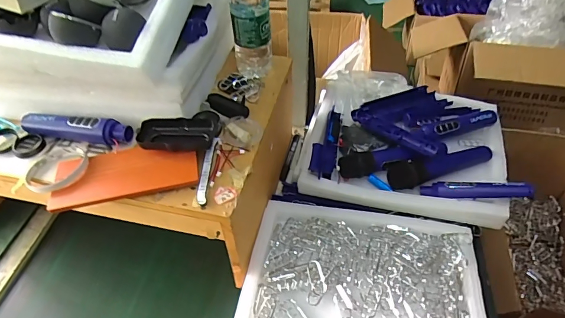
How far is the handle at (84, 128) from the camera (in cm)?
59.2
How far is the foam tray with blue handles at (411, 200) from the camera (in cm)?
77.4
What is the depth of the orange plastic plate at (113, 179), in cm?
54.3
